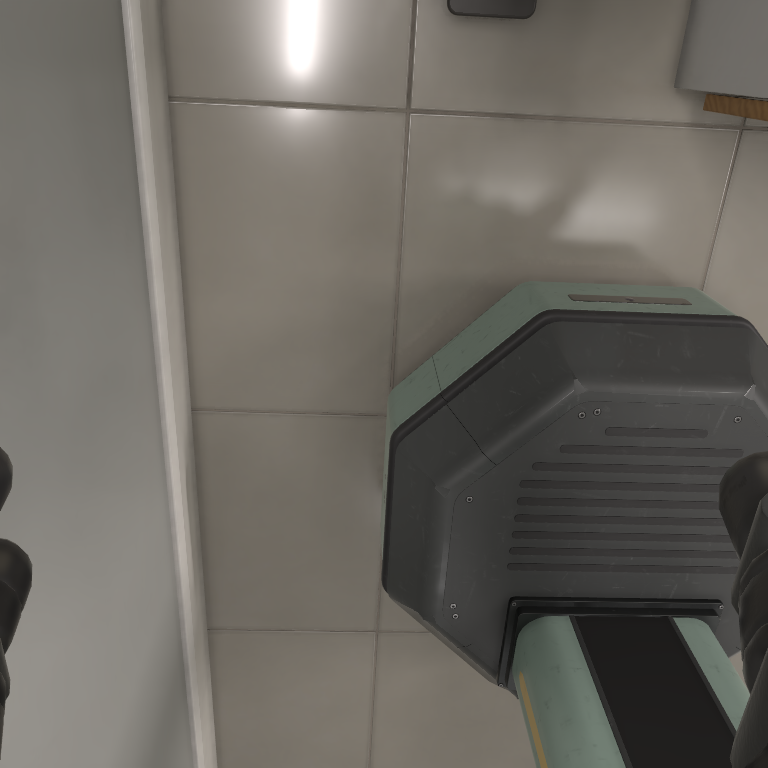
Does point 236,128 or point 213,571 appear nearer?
point 236,128

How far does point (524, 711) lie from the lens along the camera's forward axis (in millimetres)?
779

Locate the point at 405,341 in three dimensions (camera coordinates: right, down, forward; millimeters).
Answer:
(29, -57, 955)

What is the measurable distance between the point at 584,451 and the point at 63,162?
55.2cm

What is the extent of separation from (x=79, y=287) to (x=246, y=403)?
40.5 cm

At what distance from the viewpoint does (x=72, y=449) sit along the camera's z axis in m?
0.598

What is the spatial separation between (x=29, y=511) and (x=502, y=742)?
107.1 centimetres

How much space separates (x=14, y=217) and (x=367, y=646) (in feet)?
3.022

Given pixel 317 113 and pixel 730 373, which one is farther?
pixel 317 113

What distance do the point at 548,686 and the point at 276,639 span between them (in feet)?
1.880

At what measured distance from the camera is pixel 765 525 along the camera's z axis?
0.113 meters

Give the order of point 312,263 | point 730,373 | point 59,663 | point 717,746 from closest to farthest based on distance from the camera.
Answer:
point 59,663, point 717,746, point 730,373, point 312,263

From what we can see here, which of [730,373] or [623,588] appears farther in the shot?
[623,588]

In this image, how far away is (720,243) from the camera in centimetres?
91.3

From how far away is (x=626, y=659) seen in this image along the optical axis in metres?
0.754

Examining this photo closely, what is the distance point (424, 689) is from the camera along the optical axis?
123.3 centimetres

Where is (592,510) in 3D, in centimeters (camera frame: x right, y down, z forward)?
(22.7, 13.8, 77.2)

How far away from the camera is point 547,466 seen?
0.744 metres

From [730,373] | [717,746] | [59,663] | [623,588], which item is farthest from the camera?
[623,588]

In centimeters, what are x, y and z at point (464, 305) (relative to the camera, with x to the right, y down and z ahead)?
(10.6, -10.4, 93.6)

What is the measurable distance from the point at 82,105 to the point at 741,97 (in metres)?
0.614

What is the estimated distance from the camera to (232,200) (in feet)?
2.850

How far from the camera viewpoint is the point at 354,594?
1137 millimetres
